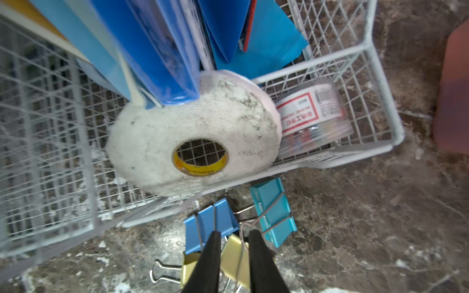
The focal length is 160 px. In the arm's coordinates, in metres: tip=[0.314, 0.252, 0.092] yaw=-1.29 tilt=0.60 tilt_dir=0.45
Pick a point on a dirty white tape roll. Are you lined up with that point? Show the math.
Dirty white tape roll: pixel (157, 137)
Where the gripper would land if it went straight down: (242, 208)
Error right in the image: about -0.050 m
Error up in the image: about 0.057 m
Image right, in the arm's axes = (cos(yaw), sin(yaw)) = (cos(-1.29), sin(-1.29)) = (0.277, -0.961)
Image up, in the arm's axes = (-sin(yaw), cos(yaw)) = (0.961, 0.277)
Move = error right * image right + error up * image up = -0.050 * (0.277, -0.961) + 0.057 * (0.961, 0.277) = (0.041, 0.064) m
Target = tip + move = (0.314, 0.252) + (0.041, 0.064) = (0.355, 0.316) m
Length of the move = sqrt(0.041^2 + 0.064^2) = 0.076 m
Lined up (within 0.02 m)? 0.076 >= 0.02, so no
